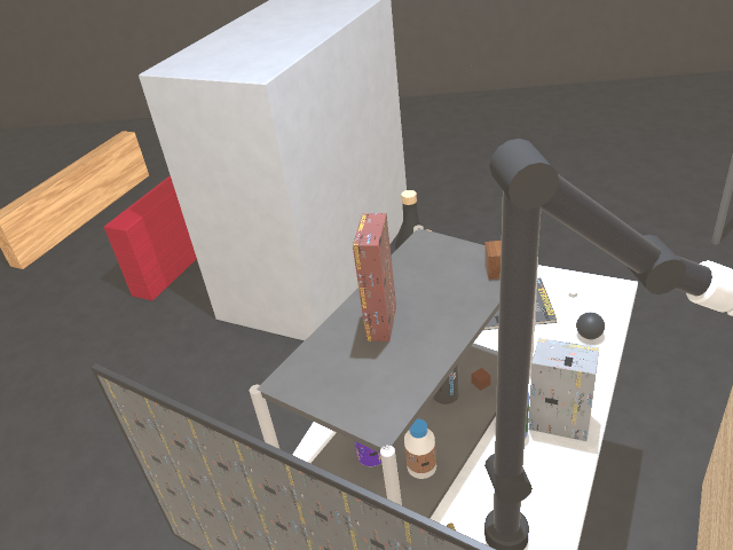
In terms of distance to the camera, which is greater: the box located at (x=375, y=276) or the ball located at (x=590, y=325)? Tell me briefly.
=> Looks like the ball.
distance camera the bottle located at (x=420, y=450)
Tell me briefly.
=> Roughly 111.3 centimetres.
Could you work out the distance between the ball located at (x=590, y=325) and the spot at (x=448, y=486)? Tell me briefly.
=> roughly 46.1 centimetres
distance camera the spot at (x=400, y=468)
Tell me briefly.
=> Its depth is about 118.0 centimetres.
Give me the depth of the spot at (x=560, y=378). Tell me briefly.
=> 112.9 centimetres or so.
